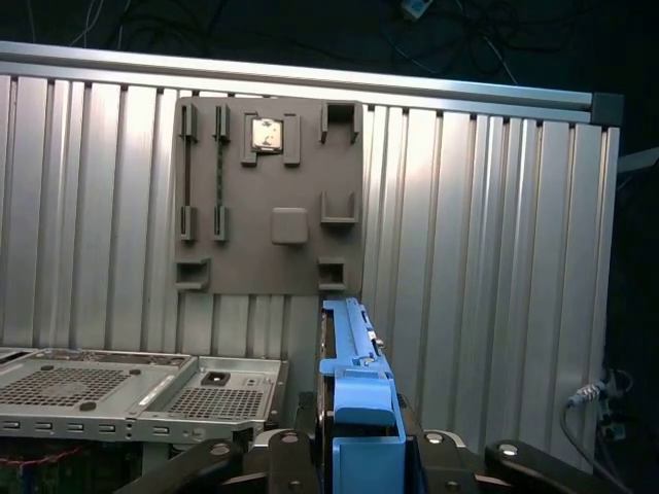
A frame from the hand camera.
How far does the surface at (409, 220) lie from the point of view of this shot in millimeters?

~462 millimetres.

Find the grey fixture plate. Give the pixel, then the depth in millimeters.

(270, 196), 449 millimetres

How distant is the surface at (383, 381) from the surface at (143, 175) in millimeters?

~415 millimetres.

